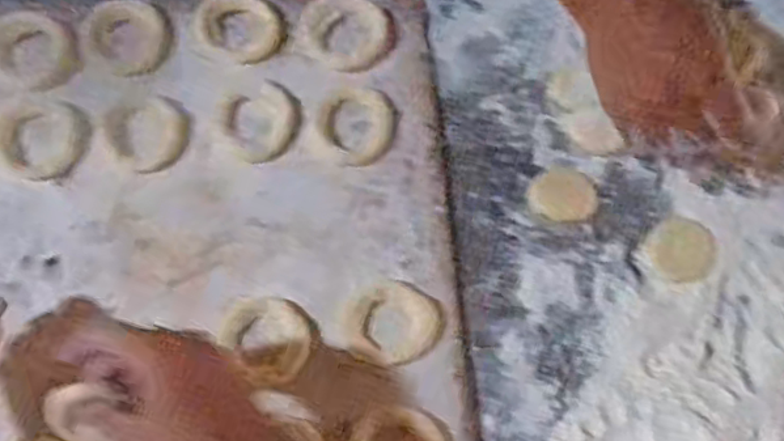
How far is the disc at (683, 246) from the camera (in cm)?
54.5
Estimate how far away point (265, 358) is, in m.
0.511
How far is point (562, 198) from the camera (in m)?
0.554
